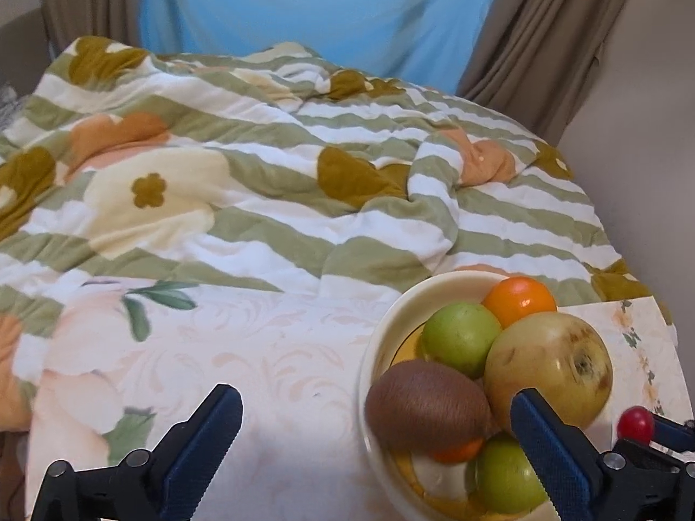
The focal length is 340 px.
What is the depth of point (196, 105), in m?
0.55
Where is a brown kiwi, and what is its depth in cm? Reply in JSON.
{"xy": [423, 407], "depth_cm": 14.6}
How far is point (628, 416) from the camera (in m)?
0.16
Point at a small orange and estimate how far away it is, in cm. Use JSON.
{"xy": [459, 456], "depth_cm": 17.4}
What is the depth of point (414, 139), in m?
0.71
